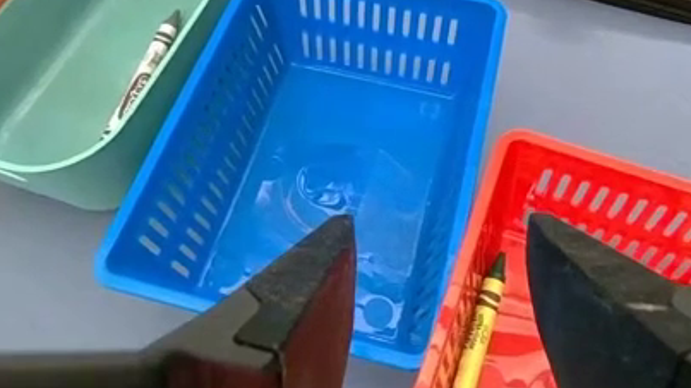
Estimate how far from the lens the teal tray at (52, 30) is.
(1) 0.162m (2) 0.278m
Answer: (2) 0.278m
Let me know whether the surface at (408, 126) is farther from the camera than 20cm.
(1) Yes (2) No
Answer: (1) Yes
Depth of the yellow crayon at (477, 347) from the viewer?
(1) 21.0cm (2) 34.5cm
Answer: (1) 21.0cm
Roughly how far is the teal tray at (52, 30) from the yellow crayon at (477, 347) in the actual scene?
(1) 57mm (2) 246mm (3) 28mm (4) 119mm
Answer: (2) 246mm
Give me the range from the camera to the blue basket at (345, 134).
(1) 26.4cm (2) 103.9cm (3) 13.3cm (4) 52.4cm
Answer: (1) 26.4cm
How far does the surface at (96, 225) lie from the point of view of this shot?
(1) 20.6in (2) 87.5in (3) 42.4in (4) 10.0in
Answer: (4) 10.0in
